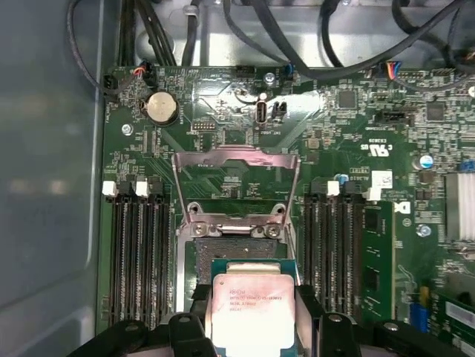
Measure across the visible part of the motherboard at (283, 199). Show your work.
Actual span ≈ 22.1 cm
Edges: (103, 199), (457, 199)
Apparent span = 457 − 103 = 354 px
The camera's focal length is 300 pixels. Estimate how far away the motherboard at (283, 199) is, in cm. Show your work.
Distance = focal length × actual span ÷ apparent span = 300 × 22.1 ÷ 354 = 18.7 cm
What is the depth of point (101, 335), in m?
0.10
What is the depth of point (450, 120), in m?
0.19
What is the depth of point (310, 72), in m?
0.18
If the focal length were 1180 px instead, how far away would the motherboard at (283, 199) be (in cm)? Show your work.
Distance = focal length × actual span ÷ apparent span = 1180 × 22.1 ÷ 354 = 73.7 cm
